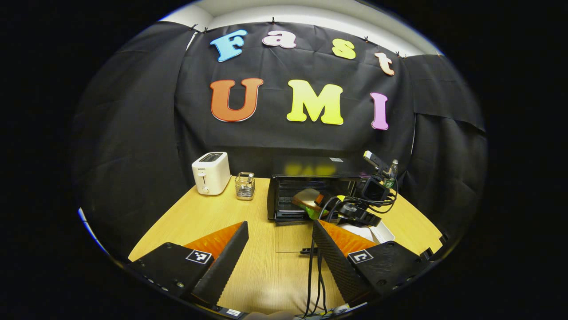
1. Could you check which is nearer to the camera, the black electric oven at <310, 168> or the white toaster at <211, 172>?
the black electric oven
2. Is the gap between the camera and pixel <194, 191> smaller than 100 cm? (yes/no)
yes
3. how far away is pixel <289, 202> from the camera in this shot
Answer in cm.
approx. 49.6 cm
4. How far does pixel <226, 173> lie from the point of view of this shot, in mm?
approx. 674 mm
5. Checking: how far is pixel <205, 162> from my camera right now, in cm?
approx. 54.1 cm
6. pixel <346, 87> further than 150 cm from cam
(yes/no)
no
